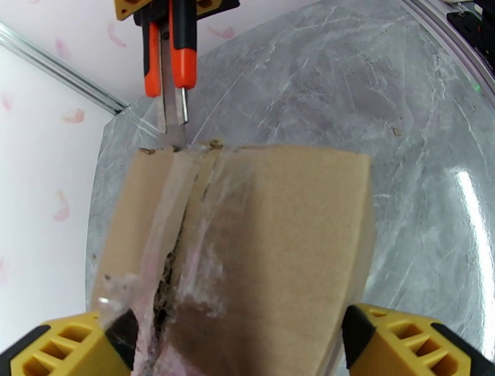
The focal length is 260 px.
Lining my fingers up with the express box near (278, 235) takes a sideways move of 1.0 cm to the right.
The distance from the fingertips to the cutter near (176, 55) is 12.3 cm.
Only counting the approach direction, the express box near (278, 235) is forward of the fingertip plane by 1.1 cm.
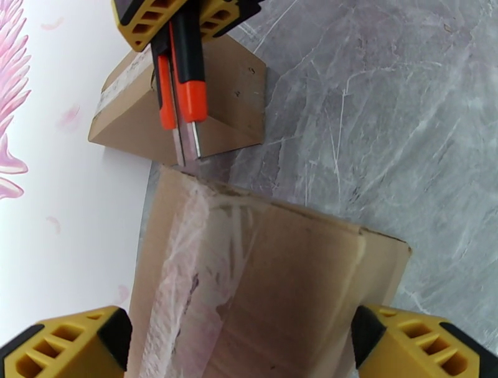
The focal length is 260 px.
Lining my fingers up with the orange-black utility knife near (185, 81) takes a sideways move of 2.9 cm to the left.
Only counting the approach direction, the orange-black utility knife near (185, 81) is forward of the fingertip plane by 6.8 cm.
